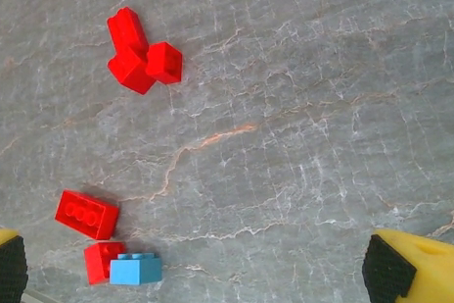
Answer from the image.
<question>I'm about to grab the blue lego near (x=137, y=268). How wide is it? (Unit: cm)</question>
<answer>2.4 cm</answer>
<question>Measure longest side of the blue lego near (x=137, y=268). (Unit: cm)</question>
<answer>4.4 cm</answer>
<question>Seen from the camera, which is farther off, the blue lego near (x=137, y=268) or the red lego near (x=83, y=213)?</question>
<answer>The red lego</answer>
<question>Report the point-to-point distance between the blue lego near (x=137, y=268) and the red lego near (x=83, y=213). (Unit: cm)</question>
<answer>9.2 cm</answer>
